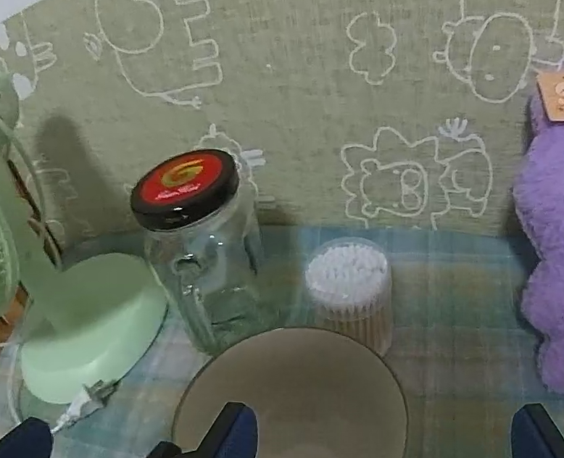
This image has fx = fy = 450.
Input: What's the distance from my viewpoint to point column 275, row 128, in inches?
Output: Measured from the camera, point column 275, row 128 is 14.1 in away.
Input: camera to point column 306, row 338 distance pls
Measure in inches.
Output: The distance between the lens and point column 306, row 338 is 9.7 in.
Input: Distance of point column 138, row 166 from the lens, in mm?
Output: The camera is separated from point column 138, row 166 by 421 mm.
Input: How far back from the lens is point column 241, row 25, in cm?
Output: Seen from the camera, point column 241, row 25 lies at a depth of 31.0 cm.
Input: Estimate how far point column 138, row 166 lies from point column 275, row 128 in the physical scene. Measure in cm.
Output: Taking depth into account, point column 275, row 128 and point column 138, row 166 are 14.8 cm apart.
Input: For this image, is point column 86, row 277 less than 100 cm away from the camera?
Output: yep
